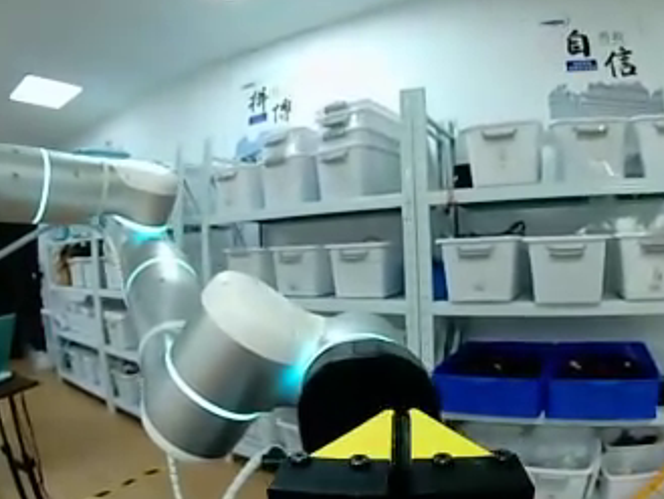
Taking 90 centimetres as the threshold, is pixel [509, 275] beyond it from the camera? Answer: yes
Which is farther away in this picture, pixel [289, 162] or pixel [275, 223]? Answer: pixel [275, 223]
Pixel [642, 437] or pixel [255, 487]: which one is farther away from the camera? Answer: pixel [255, 487]
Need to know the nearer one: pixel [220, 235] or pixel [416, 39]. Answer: pixel [416, 39]
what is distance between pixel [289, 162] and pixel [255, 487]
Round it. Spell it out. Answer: one hundred sixty centimetres
